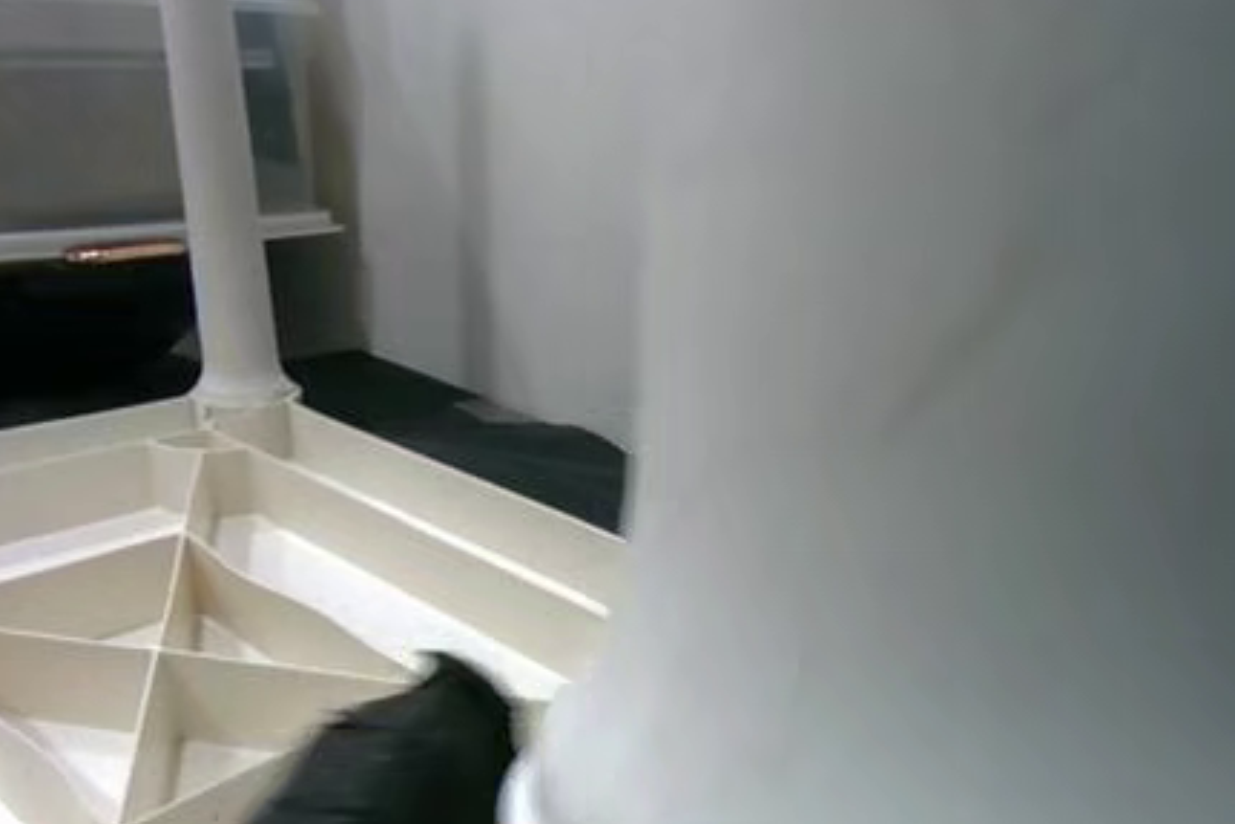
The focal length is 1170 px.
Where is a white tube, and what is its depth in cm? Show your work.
Position in the image: (236, 331)
Endpoints: (178, 157), (252, 149)
Span in the image = sqrt((252 - 178)**2 + (157 - 149)**2) = 74 px
Real span ~ 3.3 cm
Distance from the camera = focal length * real span / span in the image = 1170 * 3.3 / 74 = 52.2 cm
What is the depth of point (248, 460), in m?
0.515
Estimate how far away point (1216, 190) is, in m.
0.070
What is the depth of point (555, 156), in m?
0.647
